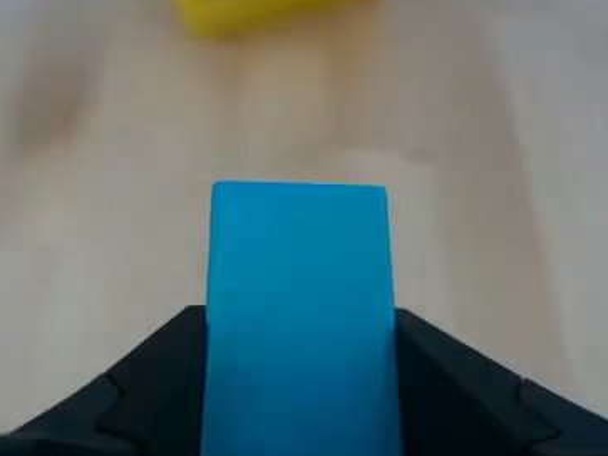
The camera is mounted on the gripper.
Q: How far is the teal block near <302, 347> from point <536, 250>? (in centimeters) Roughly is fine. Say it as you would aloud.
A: Twenty centimetres
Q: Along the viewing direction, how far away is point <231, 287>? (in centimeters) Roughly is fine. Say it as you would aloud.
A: Ten centimetres
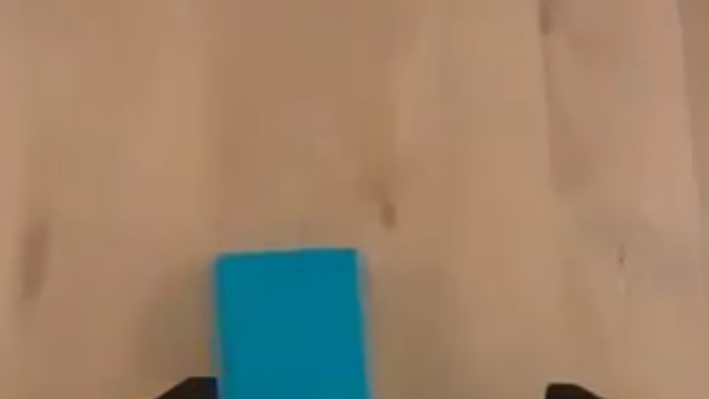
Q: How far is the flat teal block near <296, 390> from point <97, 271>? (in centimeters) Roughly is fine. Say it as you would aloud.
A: Six centimetres
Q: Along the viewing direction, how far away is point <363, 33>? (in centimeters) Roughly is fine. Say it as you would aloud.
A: Twenty-two centimetres
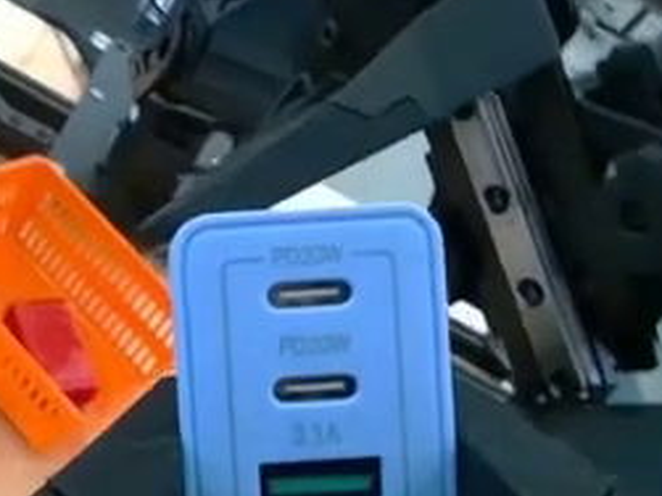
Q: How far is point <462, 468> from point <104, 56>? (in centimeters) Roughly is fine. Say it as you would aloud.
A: Sixty-five centimetres
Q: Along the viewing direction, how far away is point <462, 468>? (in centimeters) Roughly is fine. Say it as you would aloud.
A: Nine centimetres
